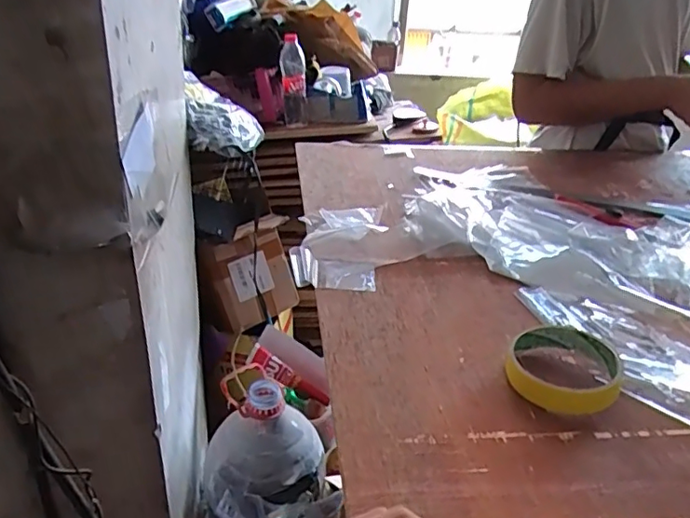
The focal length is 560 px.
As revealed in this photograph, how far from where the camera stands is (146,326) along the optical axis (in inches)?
30.83

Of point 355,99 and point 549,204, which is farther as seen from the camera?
point 355,99

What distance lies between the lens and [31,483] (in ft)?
2.81

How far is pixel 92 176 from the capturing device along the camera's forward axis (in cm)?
65.4

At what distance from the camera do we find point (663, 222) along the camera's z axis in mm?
733

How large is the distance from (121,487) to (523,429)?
70.7 centimetres

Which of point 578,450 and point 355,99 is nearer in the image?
point 578,450

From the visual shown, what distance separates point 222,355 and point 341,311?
36.08 inches

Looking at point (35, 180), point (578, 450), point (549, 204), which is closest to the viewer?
point (578, 450)

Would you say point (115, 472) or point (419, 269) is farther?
point (115, 472)

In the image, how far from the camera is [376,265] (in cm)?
60.3

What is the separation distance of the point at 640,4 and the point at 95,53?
849mm

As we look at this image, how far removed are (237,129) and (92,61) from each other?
1.739ft

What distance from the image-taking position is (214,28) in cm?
135.2

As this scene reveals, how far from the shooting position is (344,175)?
2.728ft

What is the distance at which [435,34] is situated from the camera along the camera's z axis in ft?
8.62

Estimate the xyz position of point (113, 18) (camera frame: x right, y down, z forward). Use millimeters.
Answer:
(-261, -271, 632)

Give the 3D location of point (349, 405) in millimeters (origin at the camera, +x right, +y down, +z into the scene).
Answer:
(3, 107, 410)

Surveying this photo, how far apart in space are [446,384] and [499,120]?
83.24 inches

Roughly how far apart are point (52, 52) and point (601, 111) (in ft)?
2.86

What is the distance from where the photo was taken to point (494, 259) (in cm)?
60.6

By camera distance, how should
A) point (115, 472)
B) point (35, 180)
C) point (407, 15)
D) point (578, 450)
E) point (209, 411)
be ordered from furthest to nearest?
point (407, 15), point (209, 411), point (115, 472), point (35, 180), point (578, 450)

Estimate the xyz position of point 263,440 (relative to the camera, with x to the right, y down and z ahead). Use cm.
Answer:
(-15.8, 34.9, 108.1)
